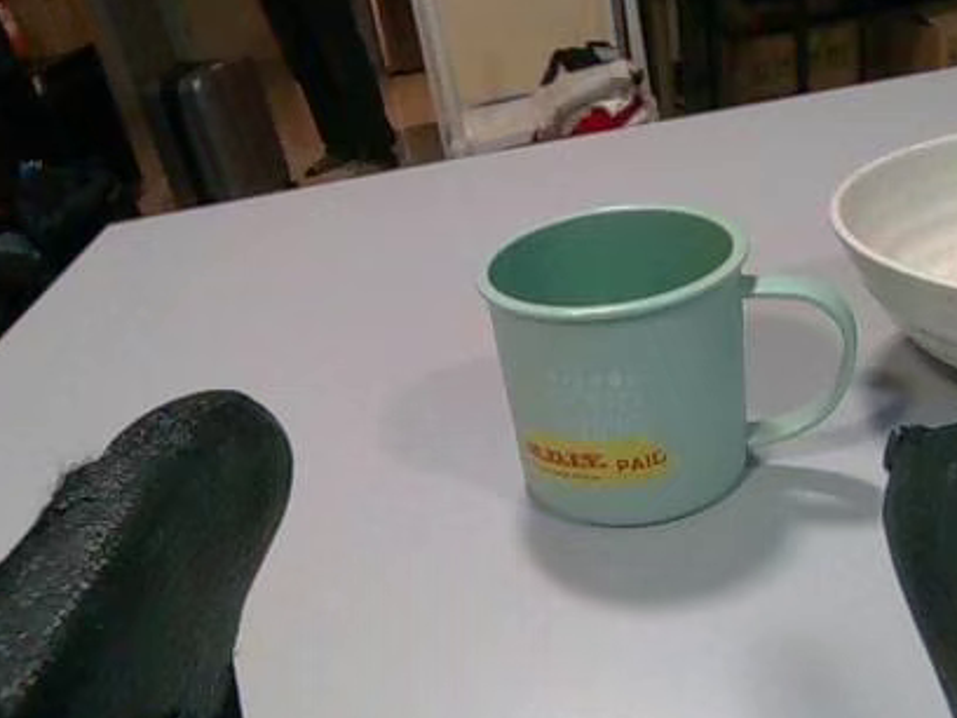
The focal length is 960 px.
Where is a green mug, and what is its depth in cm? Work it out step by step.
Location: (646, 360)
Edge pixels: (508, 394), (850, 314)
Span in the image = sqrt((850 - 508)^2 + (394 - 314)^2) = 351 px
Actual span: about 10.3 cm
Depth = focal length * actual span / span in the image = 960 * 10.3 / 351 = 28.2 cm
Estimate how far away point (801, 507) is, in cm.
29.1
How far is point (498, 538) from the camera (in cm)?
30.4
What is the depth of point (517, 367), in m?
0.281
